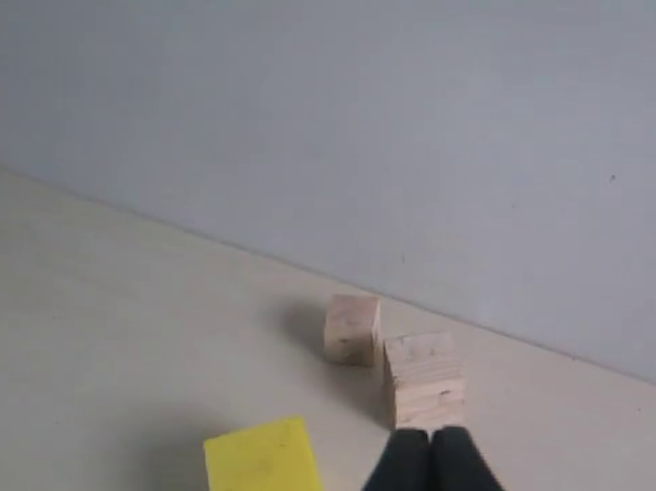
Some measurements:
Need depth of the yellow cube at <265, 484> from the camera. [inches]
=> 15.1 in
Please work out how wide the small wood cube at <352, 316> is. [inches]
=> 1.6 in
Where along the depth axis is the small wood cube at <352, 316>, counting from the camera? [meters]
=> 0.525 m
